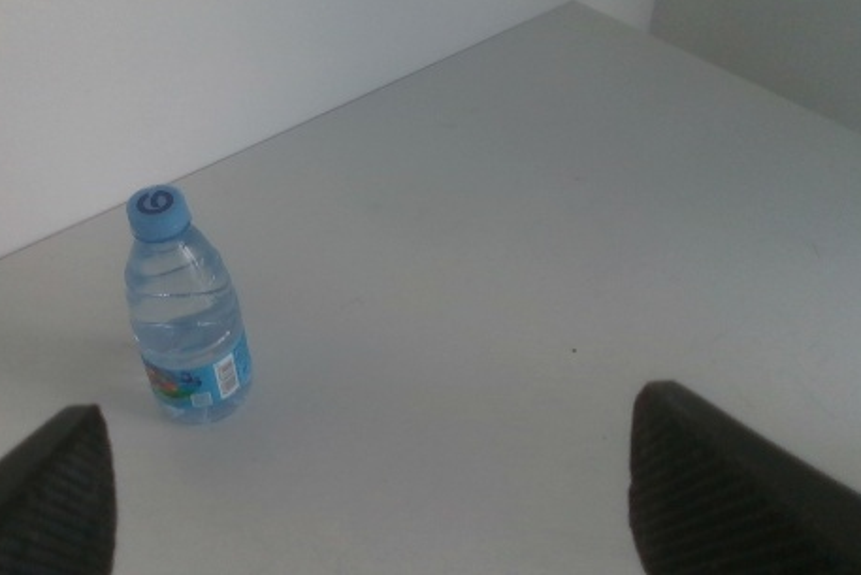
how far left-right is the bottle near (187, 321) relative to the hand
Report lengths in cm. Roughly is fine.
10cm left.

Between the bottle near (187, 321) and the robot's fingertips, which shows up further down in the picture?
The robot's fingertips are further down in the picture.

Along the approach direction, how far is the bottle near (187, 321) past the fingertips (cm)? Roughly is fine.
Something like 34cm.

